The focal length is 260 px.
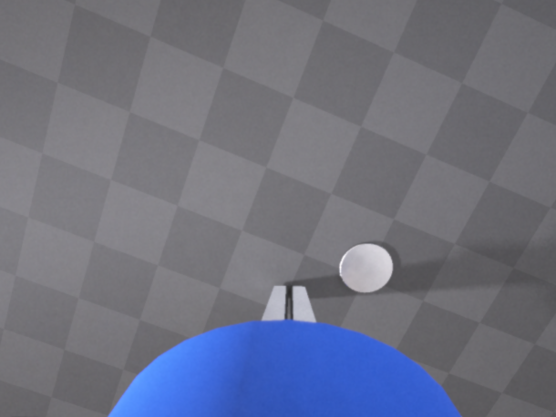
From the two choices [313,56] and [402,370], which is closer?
[402,370]

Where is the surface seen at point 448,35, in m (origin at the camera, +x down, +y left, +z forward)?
(-0.065, -0.064, 0.095)

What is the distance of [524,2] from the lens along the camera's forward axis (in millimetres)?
91

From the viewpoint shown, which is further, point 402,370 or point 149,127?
point 149,127

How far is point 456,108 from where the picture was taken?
99mm

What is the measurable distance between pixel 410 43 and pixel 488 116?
4.2 cm

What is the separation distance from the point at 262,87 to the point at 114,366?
0.481ft

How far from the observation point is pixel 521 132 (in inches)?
3.95

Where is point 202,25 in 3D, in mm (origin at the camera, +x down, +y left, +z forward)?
(-69, 28, 97)

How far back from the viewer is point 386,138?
10.3 centimetres

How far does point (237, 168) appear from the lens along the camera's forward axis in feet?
0.35

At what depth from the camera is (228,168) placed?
10.8cm

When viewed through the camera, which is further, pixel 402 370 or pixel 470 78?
pixel 470 78

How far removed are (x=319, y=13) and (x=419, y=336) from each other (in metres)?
0.14

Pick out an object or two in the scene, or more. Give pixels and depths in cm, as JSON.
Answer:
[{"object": "coin", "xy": [365, 267], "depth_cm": 11.2}]

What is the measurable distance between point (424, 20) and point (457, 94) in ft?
0.10

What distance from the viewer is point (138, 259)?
11.7 centimetres

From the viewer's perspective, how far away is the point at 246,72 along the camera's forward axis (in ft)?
0.33
